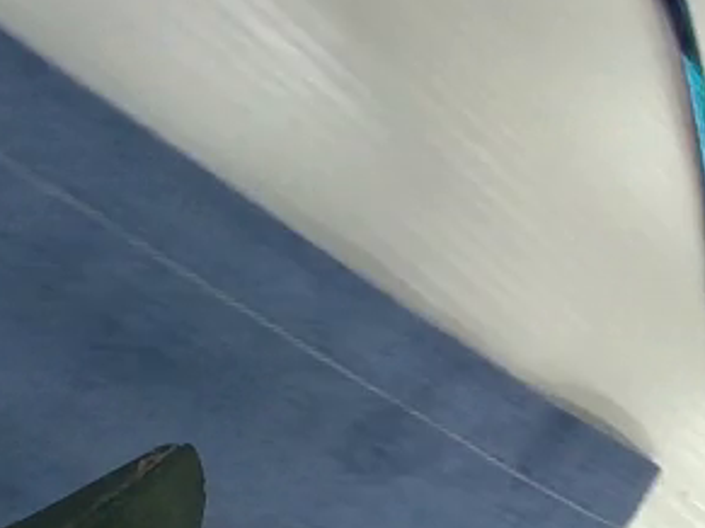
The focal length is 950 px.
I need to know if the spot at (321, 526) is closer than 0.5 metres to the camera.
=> Yes
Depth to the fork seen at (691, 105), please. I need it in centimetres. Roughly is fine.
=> Around 24 centimetres.
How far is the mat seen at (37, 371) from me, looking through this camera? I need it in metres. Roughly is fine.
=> Close to 0.20 metres.
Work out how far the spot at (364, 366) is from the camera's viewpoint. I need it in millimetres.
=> Maybe 220 millimetres.
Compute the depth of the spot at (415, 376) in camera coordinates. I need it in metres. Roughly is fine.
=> Approximately 0.22 metres.
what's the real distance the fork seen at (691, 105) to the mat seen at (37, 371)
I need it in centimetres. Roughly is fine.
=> I get 17 centimetres.
